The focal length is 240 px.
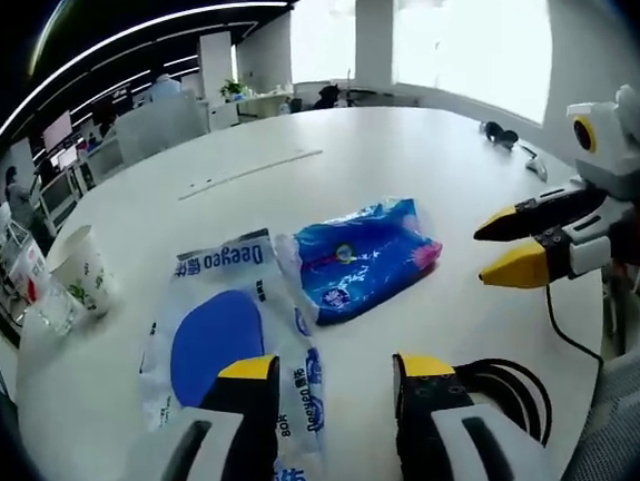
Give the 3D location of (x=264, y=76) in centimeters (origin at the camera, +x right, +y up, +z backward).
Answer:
(-127.3, 371.6, -426.5)

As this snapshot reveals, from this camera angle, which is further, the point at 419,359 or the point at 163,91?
the point at 163,91

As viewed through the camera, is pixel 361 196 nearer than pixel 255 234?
No

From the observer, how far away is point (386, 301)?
179mm

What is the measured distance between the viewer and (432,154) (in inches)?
18.66

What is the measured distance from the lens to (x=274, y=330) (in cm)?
15.9

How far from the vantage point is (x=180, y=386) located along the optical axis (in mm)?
114

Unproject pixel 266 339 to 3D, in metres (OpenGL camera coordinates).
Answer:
(-0.038, -0.069, -0.153)

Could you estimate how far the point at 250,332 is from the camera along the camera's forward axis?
151 millimetres

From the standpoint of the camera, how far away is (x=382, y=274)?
0.613ft

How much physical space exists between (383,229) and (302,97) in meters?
2.825

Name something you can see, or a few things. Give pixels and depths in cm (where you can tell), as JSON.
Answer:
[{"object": "clear wipes pack", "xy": [234, 351]}, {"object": "blue tissue pack", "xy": [362, 256], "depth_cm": 20.1}, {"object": "white table", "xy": [395, 173], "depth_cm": 37.5}, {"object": "coiled black cable", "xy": [506, 384]}]

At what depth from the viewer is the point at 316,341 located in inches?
6.13

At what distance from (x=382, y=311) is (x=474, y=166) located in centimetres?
46.0

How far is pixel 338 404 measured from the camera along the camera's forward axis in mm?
118

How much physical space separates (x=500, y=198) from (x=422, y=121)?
67.7 cm

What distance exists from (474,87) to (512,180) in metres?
1.996

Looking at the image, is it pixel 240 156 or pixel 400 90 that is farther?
pixel 400 90
